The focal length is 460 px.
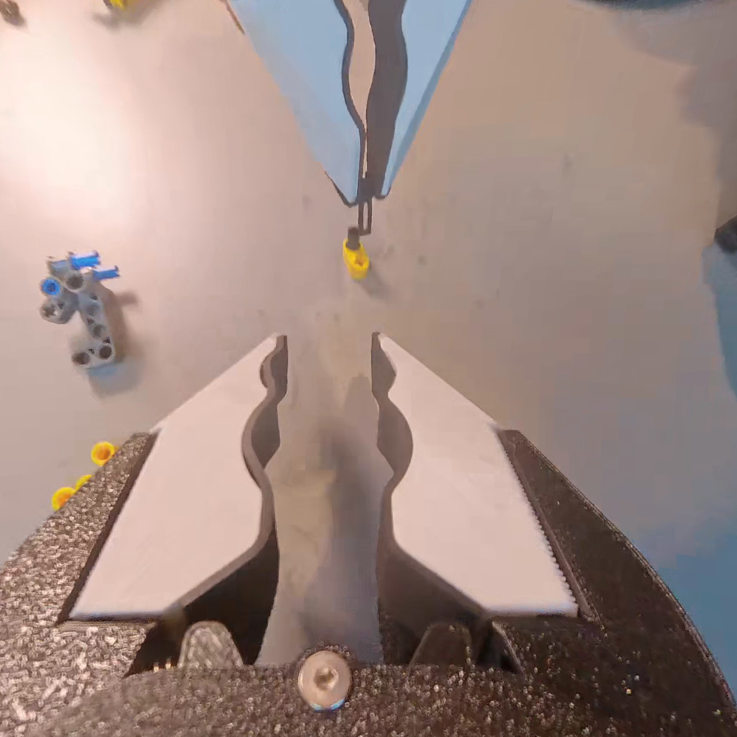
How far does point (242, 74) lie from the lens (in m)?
0.226

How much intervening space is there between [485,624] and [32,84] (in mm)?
287

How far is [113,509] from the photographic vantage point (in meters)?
0.074

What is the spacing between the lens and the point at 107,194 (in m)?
0.195

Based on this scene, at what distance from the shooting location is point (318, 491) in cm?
15.7

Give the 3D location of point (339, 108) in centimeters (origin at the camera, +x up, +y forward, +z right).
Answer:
(6.7, 12.3, -0.8)

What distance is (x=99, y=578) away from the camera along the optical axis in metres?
0.063

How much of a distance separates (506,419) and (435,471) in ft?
0.305

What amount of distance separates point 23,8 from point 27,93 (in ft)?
0.194

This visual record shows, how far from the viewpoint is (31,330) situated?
0.170 m

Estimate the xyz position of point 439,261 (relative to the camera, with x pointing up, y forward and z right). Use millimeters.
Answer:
(43, 195, 29)

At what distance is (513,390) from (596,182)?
0.358ft

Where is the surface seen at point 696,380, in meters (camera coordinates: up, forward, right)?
(-0.005, 0.183, 0.124)

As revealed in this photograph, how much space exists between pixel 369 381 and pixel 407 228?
0.071 m

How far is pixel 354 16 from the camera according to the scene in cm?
24.0

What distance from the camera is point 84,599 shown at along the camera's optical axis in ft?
0.197

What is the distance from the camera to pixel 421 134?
0.720 feet
